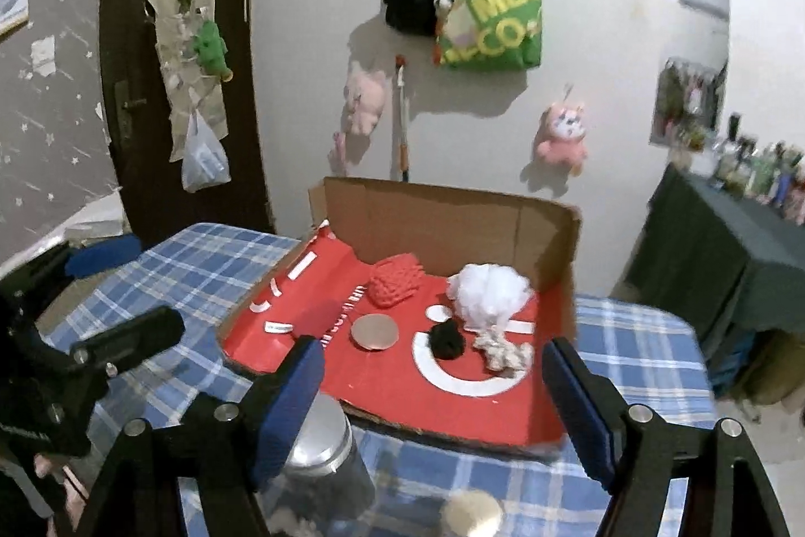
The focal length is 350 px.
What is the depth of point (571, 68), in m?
1.028
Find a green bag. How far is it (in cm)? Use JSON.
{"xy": [491, 28], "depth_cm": 87.8}
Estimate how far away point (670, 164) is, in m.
1.032
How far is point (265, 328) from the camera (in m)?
0.375
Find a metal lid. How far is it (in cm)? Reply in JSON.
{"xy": [322, 446], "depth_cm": 16.4}
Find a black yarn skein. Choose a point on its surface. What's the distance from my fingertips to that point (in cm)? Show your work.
Where the fingertips would meet: pixel (433, 345), depth ≈ 12.9 cm
Black yarn skein: pixel (447, 344), depth ≈ 36.6 cm
Forward = object depth - fingertip depth = 36.6 - 12.9 = 23.7 cm
Right of the fingertips ≈ 1.7 cm
Down from the fingertips ≈ 6.5 cm
Total distance = √(forward² + right² + down²) = √(23.7² + 1.7² + 6.5²) = 24.6 cm
